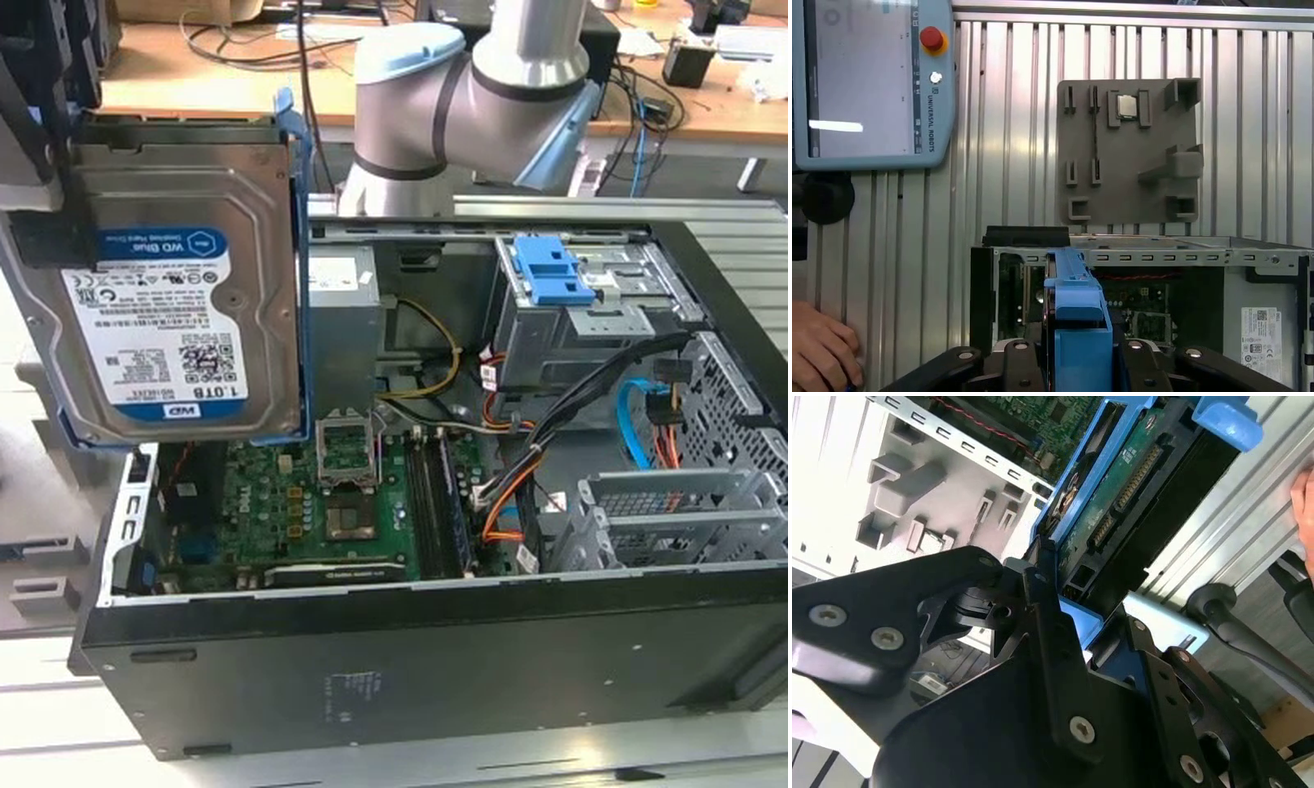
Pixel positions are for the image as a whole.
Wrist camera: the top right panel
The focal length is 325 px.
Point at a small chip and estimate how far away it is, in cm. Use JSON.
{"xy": [1125, 105], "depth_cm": 47.8}
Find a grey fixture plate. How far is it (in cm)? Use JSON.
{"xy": [1125, 203], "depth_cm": 48.4}
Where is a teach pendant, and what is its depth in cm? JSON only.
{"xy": [865, 80], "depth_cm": 46.1}
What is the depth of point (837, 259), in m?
0.483
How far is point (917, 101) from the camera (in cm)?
46.0
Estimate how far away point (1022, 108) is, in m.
0.495
